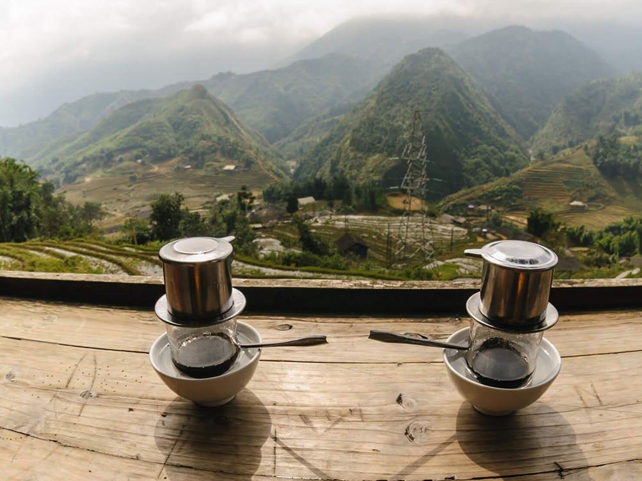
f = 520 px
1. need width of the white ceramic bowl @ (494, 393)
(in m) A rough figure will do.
About 0.10 m
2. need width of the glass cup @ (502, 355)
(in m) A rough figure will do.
About 0.07 m
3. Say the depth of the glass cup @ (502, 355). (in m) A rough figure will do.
About 0.51 m
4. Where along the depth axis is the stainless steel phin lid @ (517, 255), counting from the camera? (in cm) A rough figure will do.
About 44 cm
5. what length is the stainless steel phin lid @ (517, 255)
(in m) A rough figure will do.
About 0.08 m
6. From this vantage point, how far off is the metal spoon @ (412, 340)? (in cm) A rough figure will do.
About 45 cm
